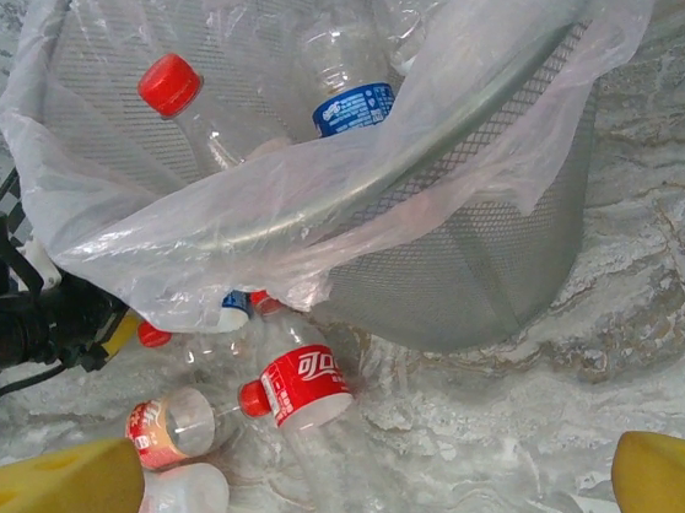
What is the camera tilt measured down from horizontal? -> ~55°.
